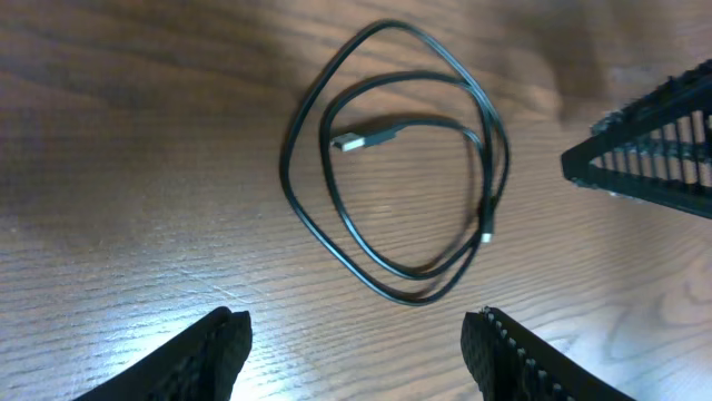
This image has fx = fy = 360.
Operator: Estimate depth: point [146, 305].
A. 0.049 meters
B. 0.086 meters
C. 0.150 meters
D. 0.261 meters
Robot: C
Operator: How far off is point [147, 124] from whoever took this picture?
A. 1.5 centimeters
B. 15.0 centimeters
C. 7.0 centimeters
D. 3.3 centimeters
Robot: B
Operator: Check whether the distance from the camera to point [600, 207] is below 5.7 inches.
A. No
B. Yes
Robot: A
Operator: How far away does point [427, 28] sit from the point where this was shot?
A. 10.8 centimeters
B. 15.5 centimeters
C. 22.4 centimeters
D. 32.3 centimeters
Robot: C
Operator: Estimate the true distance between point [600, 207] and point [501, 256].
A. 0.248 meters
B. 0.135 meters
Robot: B
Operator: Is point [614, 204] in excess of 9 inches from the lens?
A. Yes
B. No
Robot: A
